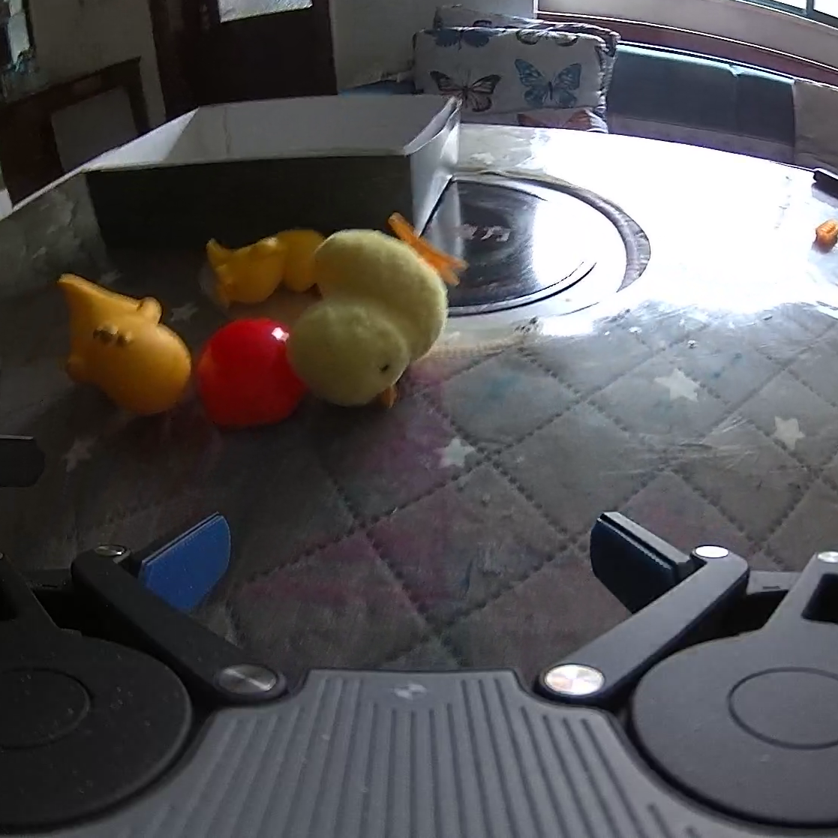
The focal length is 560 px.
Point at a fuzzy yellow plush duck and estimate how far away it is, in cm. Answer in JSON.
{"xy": [371, 312], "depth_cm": 22.4}
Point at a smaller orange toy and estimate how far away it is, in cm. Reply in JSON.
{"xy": [259, 263], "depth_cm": 29.9}
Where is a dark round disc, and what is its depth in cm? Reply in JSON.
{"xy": [529, 238], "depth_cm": 38.4}
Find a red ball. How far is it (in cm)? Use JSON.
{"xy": [249, 372], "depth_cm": 23.5}
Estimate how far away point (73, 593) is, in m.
0.074
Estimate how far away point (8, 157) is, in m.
2.365
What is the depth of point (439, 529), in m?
0.194
